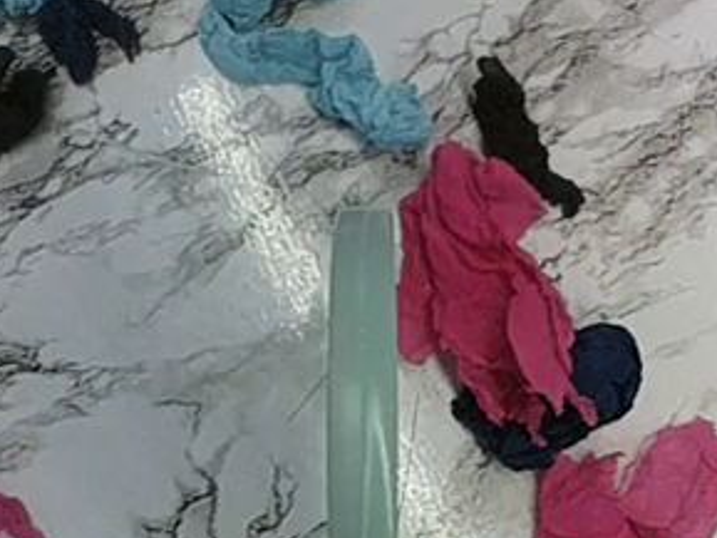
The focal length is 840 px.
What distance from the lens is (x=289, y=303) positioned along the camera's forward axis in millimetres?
297

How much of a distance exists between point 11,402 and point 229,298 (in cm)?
8.9

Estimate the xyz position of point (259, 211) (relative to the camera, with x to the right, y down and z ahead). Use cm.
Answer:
(-3.6, -2.1, 30.2)

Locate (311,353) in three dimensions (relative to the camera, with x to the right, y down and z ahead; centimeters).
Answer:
(-1.7, 3.0, 29.5)

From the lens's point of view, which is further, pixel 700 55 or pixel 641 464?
pixel 700 55

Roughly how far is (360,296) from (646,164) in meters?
0.230

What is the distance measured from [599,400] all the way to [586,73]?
13.1 centimetres

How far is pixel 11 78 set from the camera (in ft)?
0.987

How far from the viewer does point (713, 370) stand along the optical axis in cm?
30.9

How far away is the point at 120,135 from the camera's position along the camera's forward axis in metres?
0.302

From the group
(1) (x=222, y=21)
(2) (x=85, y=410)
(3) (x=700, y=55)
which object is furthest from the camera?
(3) (x=700, y=55)

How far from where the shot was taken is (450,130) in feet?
1.030

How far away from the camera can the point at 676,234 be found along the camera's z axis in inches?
12.45

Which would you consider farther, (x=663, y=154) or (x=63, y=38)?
(x=663, y=154)

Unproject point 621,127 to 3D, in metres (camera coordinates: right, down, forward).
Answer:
(0.104, -0.058, 0.321)

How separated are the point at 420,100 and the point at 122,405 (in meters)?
0.156

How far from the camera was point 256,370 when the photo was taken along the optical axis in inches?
11.52

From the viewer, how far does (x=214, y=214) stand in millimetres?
300

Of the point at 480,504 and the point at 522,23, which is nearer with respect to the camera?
the point at 480,504

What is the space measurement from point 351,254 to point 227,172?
18.1cm

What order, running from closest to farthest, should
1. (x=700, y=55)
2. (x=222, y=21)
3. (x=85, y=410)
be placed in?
(x=85, y=410)
(x=222, y=21)
(x=700, y=55)

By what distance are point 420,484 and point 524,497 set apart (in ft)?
0.129

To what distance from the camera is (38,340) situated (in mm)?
287
